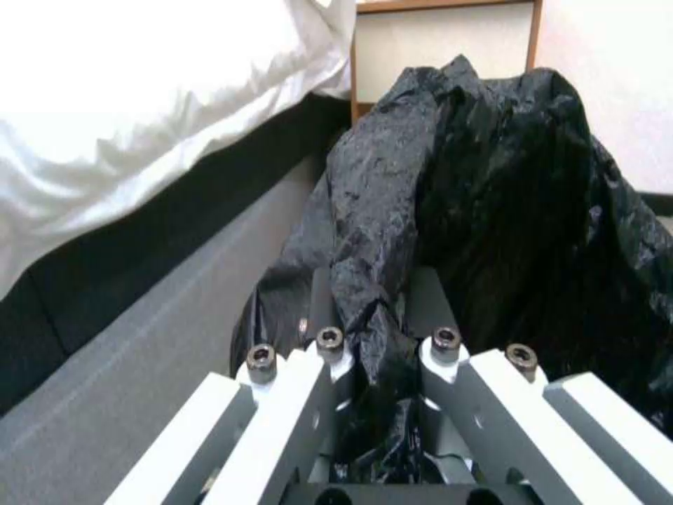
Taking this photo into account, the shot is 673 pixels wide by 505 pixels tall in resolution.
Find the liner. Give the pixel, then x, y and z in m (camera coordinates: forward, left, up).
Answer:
(371, 330), at (0.101, -0.010, -0.016)

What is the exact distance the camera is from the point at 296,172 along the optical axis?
0.826m

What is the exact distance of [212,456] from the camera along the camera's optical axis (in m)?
0.076

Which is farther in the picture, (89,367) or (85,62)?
(89,367)

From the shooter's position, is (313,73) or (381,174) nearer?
(381,174)

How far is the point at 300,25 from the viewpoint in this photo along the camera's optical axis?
59.7 centimetres

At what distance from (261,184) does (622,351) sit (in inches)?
23.54

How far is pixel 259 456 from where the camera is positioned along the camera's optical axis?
6.7 centimetres

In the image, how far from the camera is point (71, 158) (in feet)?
1.009

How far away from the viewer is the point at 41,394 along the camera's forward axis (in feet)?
1.177

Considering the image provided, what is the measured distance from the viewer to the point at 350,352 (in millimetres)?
101

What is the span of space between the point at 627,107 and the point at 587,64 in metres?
0.131

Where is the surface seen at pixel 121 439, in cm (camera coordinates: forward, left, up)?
(43.2, 27.3, -17.4)

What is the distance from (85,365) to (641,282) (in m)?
0.505

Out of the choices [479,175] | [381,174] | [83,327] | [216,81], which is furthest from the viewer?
[216,81]

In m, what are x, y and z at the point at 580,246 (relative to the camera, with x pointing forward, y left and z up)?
(0.193, -0.137, 0.004)

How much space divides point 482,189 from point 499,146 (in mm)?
17

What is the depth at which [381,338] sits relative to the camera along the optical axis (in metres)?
0.098
